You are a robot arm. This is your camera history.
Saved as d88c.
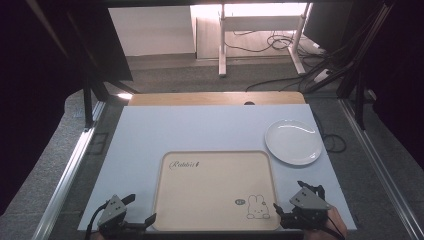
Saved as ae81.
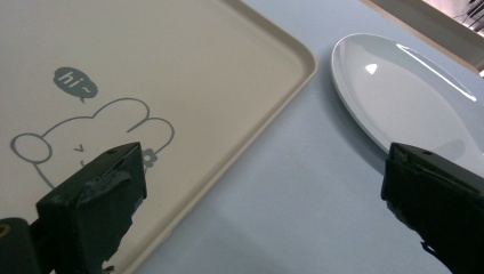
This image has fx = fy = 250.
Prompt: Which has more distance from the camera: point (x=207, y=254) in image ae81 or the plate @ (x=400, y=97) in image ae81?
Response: the plate @ (x=400, y=97) in image ae81

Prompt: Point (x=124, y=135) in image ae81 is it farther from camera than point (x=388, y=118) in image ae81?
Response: no

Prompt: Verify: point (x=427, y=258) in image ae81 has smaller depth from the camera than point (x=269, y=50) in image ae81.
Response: yes

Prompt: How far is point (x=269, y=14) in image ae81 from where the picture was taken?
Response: 11 inches

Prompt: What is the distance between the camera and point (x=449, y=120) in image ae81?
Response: 11 inches

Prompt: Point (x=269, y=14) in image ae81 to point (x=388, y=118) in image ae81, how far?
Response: 7 inches

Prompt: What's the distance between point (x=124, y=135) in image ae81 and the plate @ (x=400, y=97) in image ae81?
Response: 11 inches

